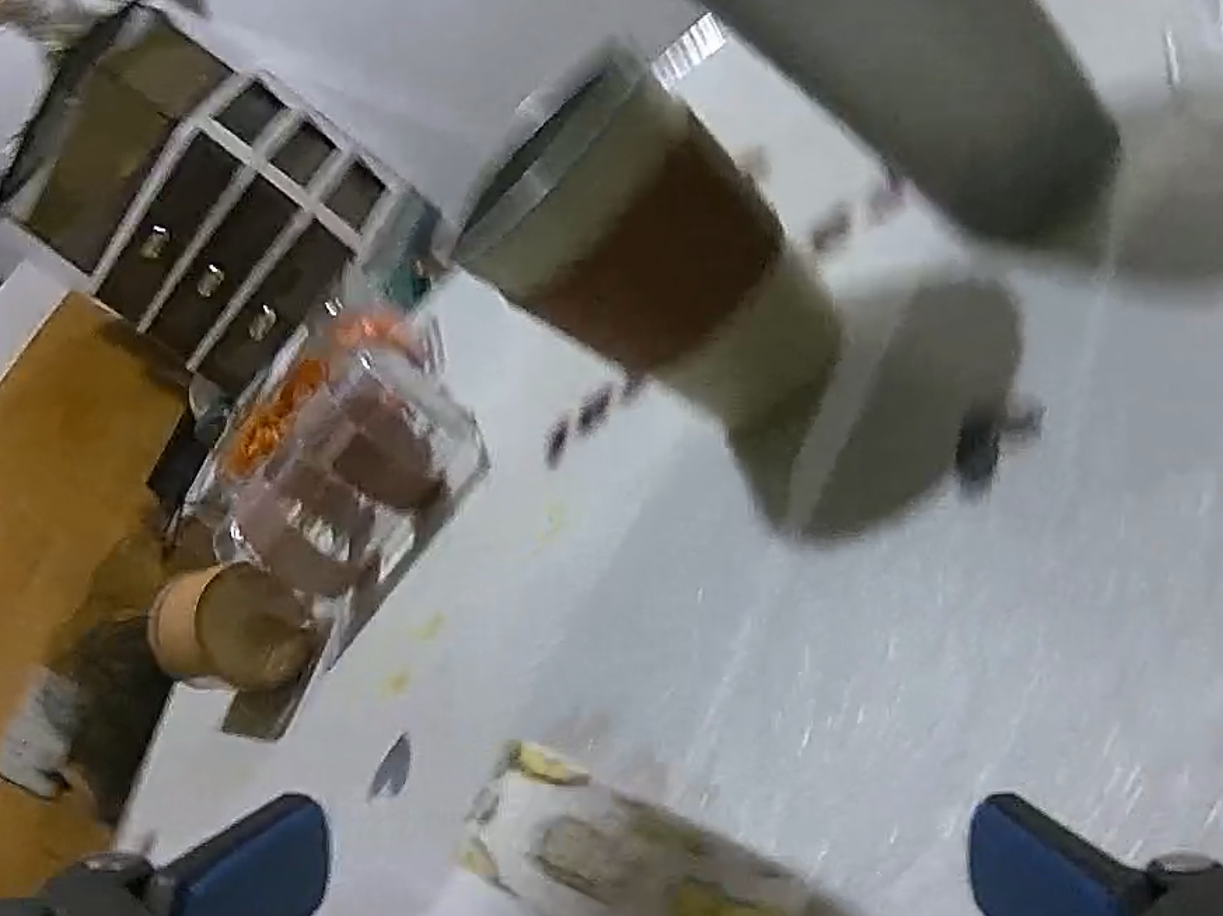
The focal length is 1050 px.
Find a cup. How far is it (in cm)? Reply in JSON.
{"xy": [621, 229], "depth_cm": 25.5}
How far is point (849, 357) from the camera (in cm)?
29.2
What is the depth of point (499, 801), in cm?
17.2
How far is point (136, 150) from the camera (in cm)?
112.9
